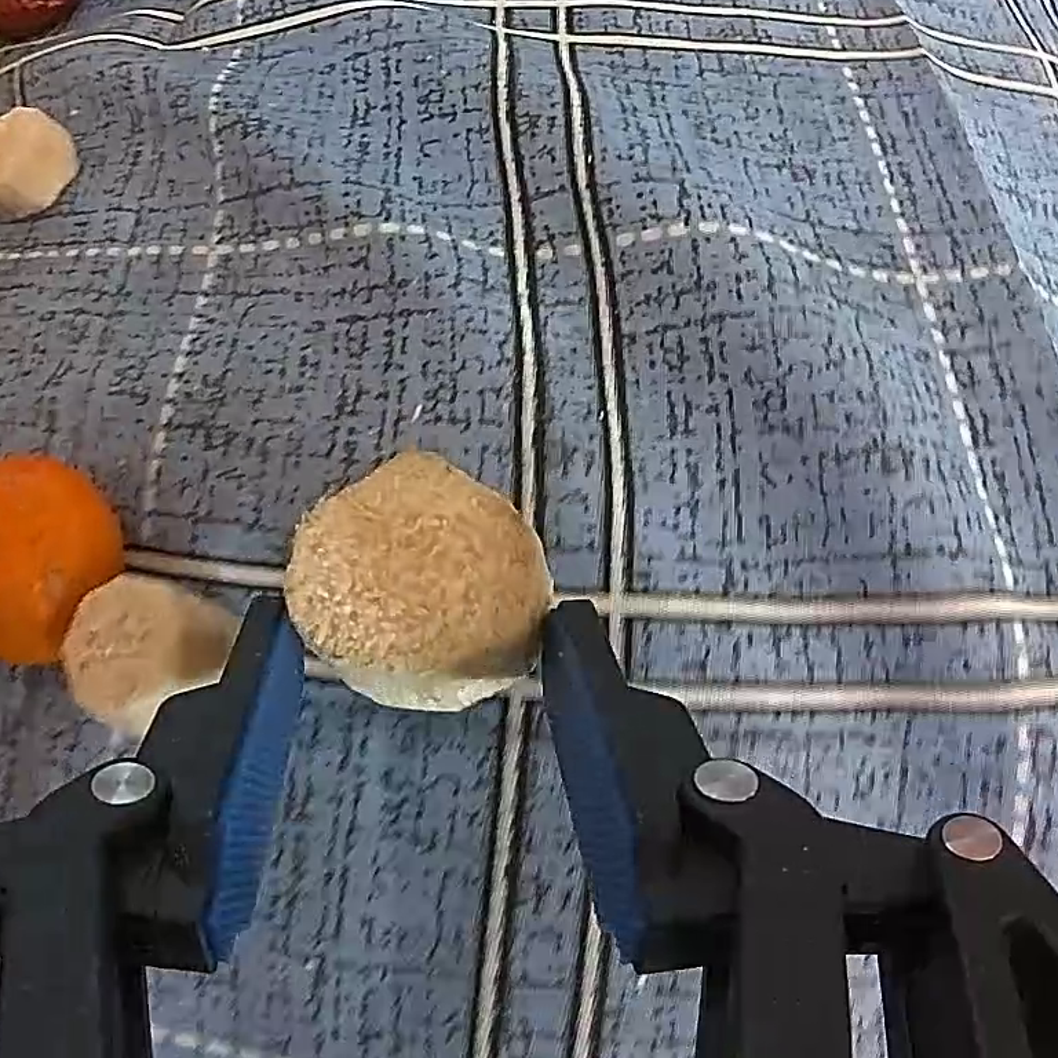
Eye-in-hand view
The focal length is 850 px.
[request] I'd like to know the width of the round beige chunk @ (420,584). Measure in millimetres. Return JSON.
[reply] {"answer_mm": 36}
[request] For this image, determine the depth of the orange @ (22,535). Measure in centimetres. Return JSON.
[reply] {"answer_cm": 12.6}
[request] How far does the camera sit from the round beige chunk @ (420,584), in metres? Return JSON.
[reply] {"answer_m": 0.109}
